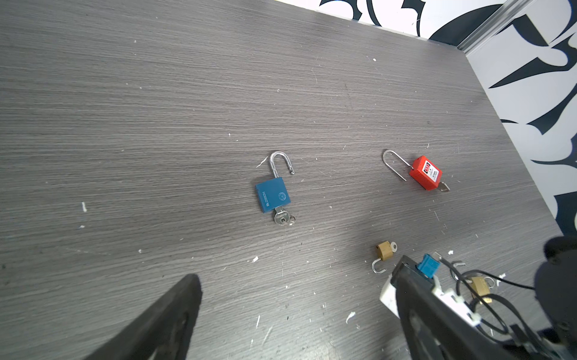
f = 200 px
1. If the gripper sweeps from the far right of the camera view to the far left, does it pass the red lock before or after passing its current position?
Before
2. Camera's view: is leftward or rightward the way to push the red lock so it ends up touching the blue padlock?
Leftward
